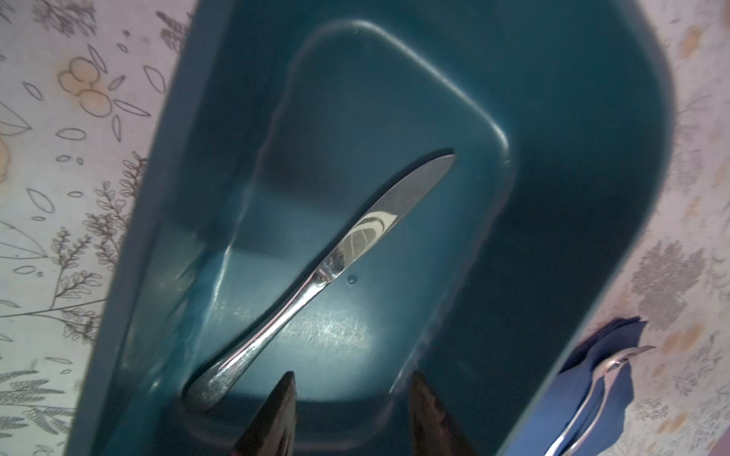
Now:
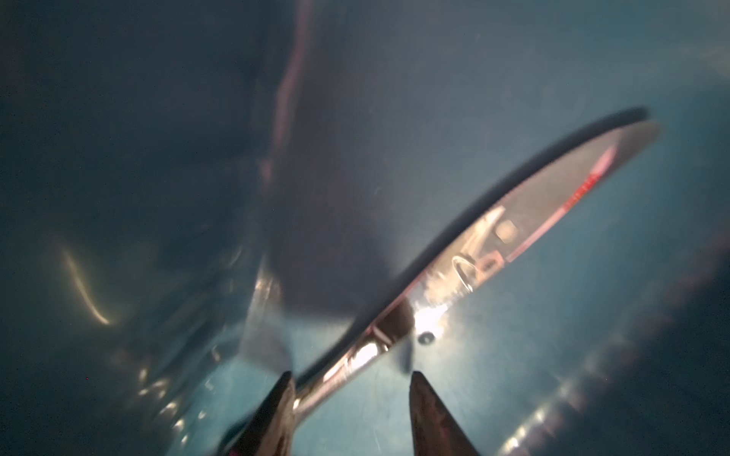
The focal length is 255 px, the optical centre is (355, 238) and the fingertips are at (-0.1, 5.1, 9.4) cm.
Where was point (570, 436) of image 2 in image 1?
[439, 343]
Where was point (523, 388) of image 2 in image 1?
[411, 316]
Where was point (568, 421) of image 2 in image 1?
[437, 334]
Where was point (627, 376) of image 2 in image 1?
[460, 297]
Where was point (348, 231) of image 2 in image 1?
[302, 202]
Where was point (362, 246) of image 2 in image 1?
[310, 212]
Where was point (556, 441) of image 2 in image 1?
[432, 349]
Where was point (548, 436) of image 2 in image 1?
[427, 347]
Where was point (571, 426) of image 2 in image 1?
[439, 336]
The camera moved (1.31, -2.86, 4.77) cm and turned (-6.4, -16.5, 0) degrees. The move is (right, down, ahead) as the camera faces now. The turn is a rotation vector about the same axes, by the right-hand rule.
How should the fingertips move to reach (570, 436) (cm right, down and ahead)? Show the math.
In image 1: (439, 343)
Lens distortion: small
With the camera's turn undone = (439, 343) rotated by (6.4, 16.5, 0) degrees = (526, 324)
Parallax in y = 324 - 436 = -112 px
Pixels from centre = 324 - 238 = 86 px
Depth = (focal length · move down - pixels from centre · move ahead) / parallax = (255 · (-2.86) - 86 · 4.77) / (-112) = (-729.3 - 410.22) / (-112) = -1139.52 / (-112) = 10.2 cm
Right of the camera ≈ 8.7 cm
Down from the camera ≈ 7.4 cm
From the fingertips = (right, down, depth) - fingertips = (8.7, 7.4, 10.2) - (-0.1, 5.1, 9.4) = (8.8, 2.3, 0.8) cm
If I closed now, would that point be between the fingertips? no
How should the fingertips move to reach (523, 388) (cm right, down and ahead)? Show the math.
In image 1: (411, 316)
Lens distortion: small
With the camera's turn undone = (411, 316) rotated by (6.4, 16.5, 0) degrees = (493, 293)
Parallax in y = 293 - 388 = -95 px
Pixels from centre = 293 - 238 = 55 px
Depth = (focal length · move down - pixels from centre · move ahead) / parallax = (255 · (-2.86) - 55 · 4.77) / (-95) = (-729.3 - 262.35) / (-95) = -991.65 / (-95) = 10.4 cm
Right of the camera ≈ 6.9 cm
Down from the camera ≈ 5.7 cm
From the fingertips = (right, down, depth) - fingertips = (6.9, 5.7, 10.4) - (-0.1, 5.1, 9.4) = (7.0, 0.6, 1.0) cm
If I closed now, would that point be between the fingertips? no
